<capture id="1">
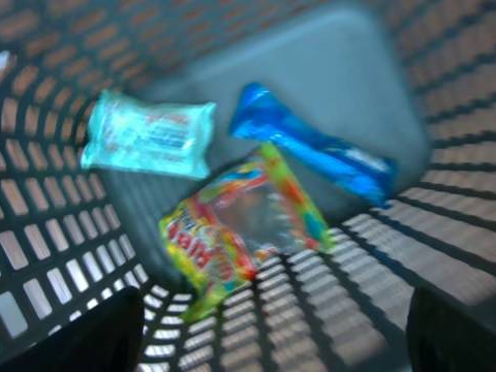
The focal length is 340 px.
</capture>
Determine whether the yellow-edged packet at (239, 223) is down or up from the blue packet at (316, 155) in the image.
down
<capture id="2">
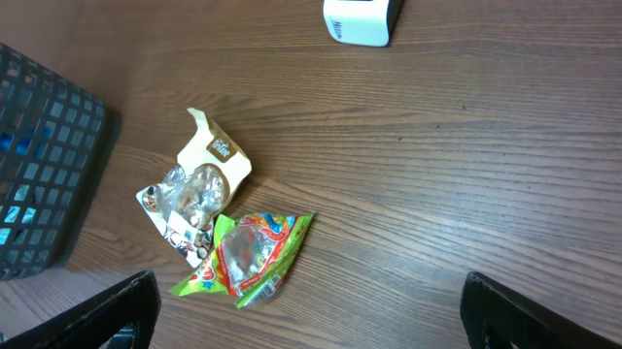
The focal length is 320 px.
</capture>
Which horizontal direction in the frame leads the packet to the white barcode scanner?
right
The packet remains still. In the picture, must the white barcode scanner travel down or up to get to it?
down
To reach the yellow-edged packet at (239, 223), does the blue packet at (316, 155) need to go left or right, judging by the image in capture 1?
left
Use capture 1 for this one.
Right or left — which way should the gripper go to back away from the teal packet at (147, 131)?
right
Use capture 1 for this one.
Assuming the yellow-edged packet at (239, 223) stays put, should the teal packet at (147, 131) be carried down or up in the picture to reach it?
down
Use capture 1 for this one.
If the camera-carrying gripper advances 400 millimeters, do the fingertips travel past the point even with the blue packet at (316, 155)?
yes
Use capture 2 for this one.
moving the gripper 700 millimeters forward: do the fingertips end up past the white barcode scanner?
yes
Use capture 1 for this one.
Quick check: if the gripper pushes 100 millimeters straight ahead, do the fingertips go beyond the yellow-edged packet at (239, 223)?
no
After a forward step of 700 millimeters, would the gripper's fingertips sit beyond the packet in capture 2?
yes
